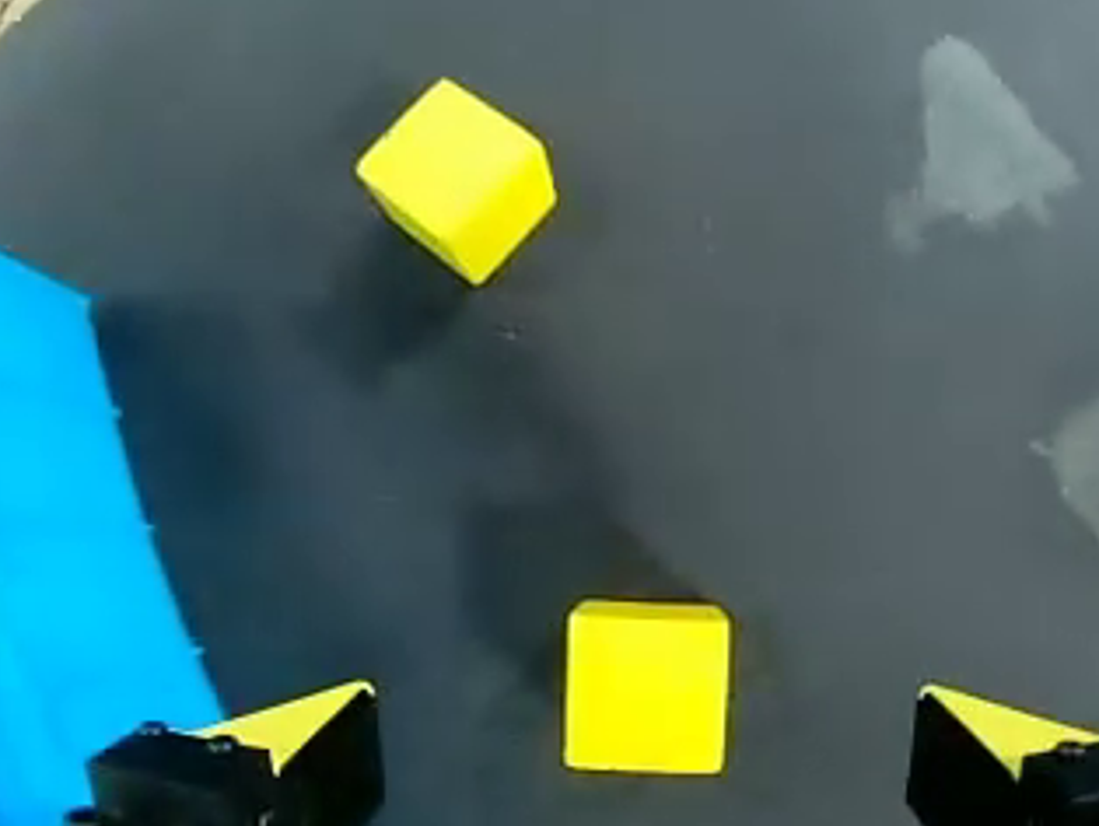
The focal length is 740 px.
**Let's figure out how wide the yellow cube is.**
3.0 centimeters.

**How far away from the viewer does the yellow cube sit?**
13.0 centimeters.

